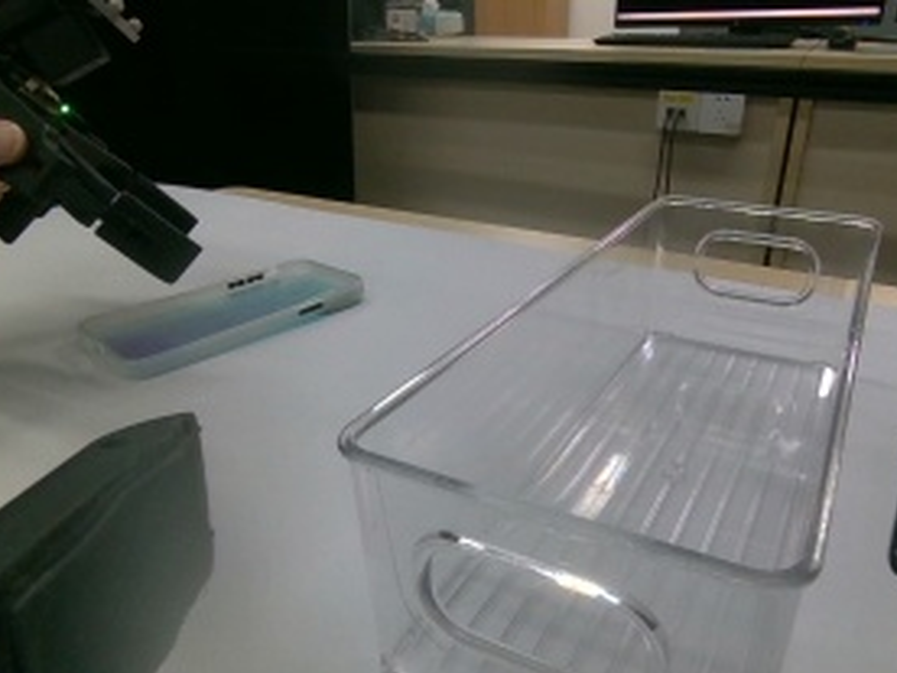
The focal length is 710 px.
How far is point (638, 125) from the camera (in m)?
1.463
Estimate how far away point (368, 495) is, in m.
0.157
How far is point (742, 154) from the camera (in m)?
1.415
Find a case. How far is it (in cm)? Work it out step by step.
Pixel: (225, 310)
Edges: (102, 351), (362, 281)
Span in pixels = √((362 - 102)² + (351 - 281)²) = 269 px
True span ≈ 14.4 cm
Distance = focal length · true span / span in pixels = 710 · 14.4 / 269 = 38.0 cm
